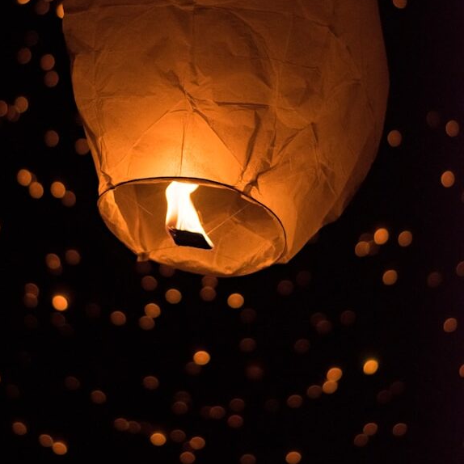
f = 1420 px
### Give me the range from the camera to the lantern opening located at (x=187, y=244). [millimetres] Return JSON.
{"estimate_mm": 2583}

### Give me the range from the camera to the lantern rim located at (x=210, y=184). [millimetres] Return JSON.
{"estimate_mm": 2459}

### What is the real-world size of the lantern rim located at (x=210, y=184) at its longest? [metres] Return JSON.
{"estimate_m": 0.360}

